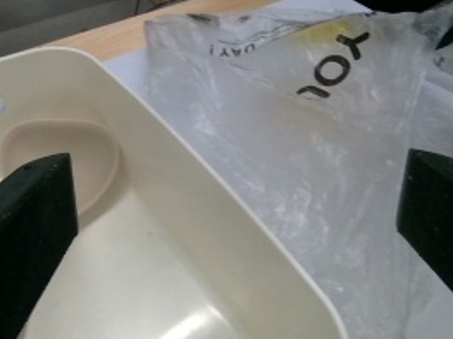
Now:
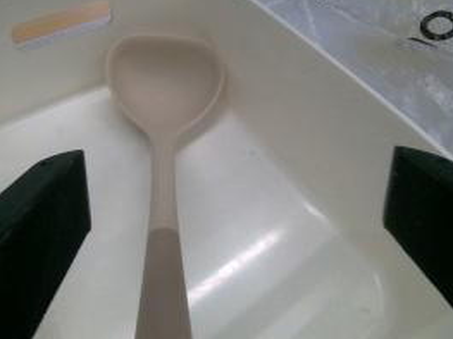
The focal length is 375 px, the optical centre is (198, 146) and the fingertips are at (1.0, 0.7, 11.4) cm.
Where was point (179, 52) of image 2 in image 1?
[74, 135]
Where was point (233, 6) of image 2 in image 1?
[113, 93]
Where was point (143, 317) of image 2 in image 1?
out of view
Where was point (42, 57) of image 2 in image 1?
out of view
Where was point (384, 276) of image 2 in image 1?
out of view
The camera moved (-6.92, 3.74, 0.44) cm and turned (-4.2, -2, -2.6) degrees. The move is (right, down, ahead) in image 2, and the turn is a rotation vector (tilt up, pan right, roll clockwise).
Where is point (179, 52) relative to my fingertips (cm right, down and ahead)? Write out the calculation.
Same point in image 1: (74, 135)
Lens distortion: small
With the camera's turn undone = (74, 135) rotated by (4.2, 2, 2.6) degrees = (89, 102)
Disparity in x = 89 - 179 = -90 px
Pixels from centre = 89 - 198 = -109 px
Depth = (focal length * move right - pixels from centre * move ahead) / disparity = (375 * (-6.92) - (-109) * 0.44) / (-90) = (-2595 - (-47.96)) / (-90) = -2547.04 / (-90) = 28.3 cm
Right of the camera = (x - centre x) * depth / focal length = (179 - 198) * 28.3 / 375 = -1.4 cm
Down from the camera = (y - centre y) * depth / focal length = (52 - 146) * 28.3 / 375 = -7.1 cm
Offset = (right, down, depth) - fingertips = (-1.4, -7.1, 28.3) - (1.0, 0.7, 11.4) = (-2.4, -7.8, 16.9) cm
If I closed now, would that point be between the fingertips? no
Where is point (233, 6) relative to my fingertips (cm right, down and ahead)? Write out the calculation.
Same point in image 1: (113, 93)
Lens distortion: small
With the camera's turn undone = (113, 93) rotated by (4.2, 2, 2.6) degrees = (129, 62)
Disparity in x = 129 - 233 = -104 px
Pixels from centre = 129 - 198 = -69 px
Depth = (focal length * move right - pixels from centre * move ahead) / disparity = (375 * (-6.92) - (-69) * 0.44) / (-104) = (-2595 - (-30.36)) / (-104) = -2564.64 / (-104) = 24.7 cm
Right of the camera = (x - centre x) * depth / focal length = (233 - 198) * 24.7 / 375 = 2.3 cm
Down from the camera = (y - centre y) * depth / focal length = (6 - 146) * 24.7 / 375 = -9.2 cm
Offset = (right, down, depth) - fingertips = (2.3, -9.2, 24.7) - (1.0, 0.7, 11.4) = (1.3, -9.9, 13.3) cm
If I closed now, would that point be between the fingertips? no
